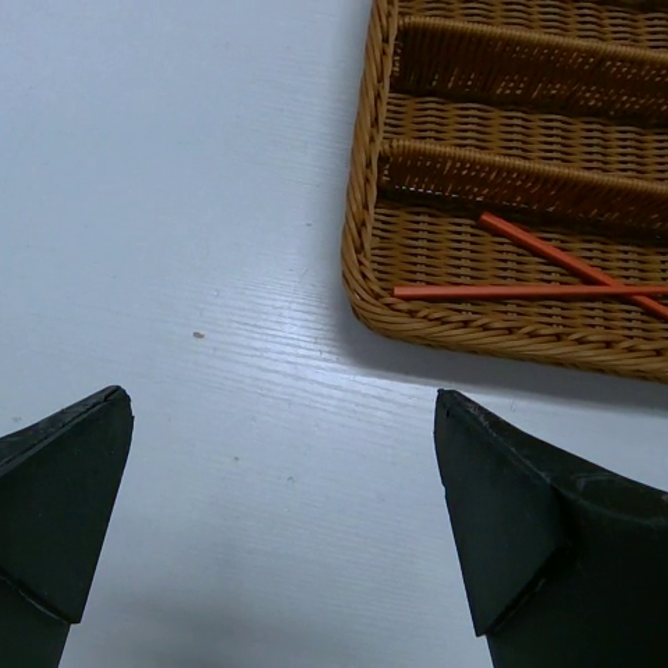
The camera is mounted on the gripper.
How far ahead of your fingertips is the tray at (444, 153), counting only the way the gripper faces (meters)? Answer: about 0.19 m
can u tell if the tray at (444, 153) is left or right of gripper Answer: right
